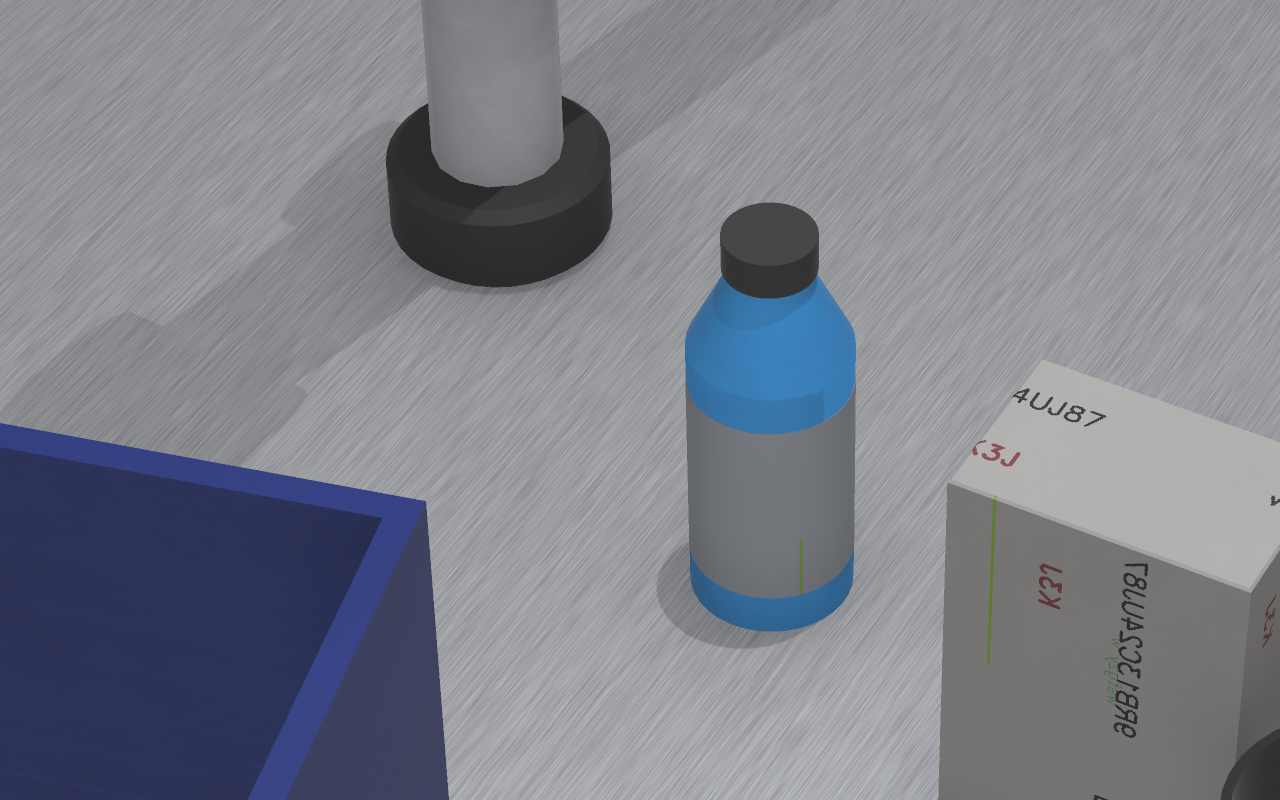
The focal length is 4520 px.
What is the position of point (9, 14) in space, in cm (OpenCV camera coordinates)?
(-23.7, -14.5, 170.0)

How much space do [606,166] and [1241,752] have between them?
1.265 ft

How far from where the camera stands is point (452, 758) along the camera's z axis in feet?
4.621

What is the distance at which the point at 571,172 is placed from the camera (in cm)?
156.7

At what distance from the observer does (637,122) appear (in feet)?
5.389

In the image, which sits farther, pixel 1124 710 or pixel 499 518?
pixel 499 518

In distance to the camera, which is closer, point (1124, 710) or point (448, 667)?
point (1124, 710)

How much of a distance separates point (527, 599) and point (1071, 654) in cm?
23.1

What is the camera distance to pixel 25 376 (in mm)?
1547

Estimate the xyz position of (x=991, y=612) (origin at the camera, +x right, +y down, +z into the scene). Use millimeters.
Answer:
(101, 61, 1300)

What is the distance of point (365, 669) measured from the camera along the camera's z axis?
1146mm

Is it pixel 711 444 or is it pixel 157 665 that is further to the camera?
pixel 711 444

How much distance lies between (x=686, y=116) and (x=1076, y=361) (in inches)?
7.51

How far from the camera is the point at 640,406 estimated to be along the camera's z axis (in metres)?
1.528

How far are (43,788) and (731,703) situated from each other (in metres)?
0.243

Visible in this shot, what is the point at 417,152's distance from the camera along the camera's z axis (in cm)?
157.7

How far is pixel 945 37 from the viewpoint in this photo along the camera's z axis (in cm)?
167.6

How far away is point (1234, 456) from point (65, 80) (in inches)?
22.07

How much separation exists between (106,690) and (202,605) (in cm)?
5.2

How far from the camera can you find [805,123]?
1.640 meters

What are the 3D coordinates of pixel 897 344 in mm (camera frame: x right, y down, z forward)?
(88, -19, 1548)
